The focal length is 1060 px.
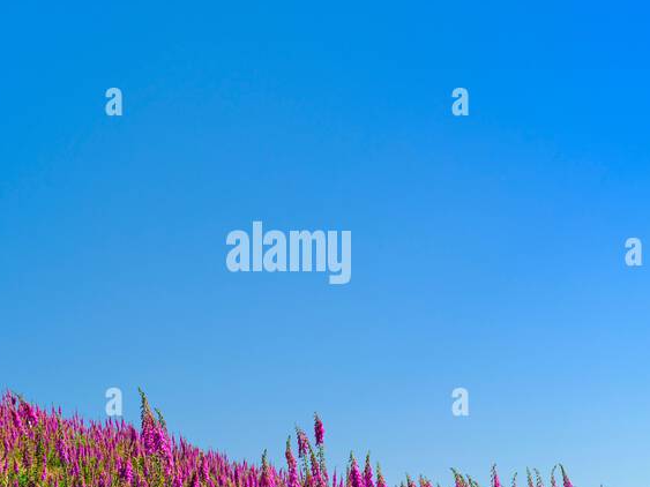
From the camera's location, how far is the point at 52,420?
590 inches

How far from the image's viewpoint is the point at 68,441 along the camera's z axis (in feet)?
43.3

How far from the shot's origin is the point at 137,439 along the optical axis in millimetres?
14116

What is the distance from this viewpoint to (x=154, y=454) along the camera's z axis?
1104cm

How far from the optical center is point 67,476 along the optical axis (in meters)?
11.2

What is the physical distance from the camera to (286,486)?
1129 centimetres
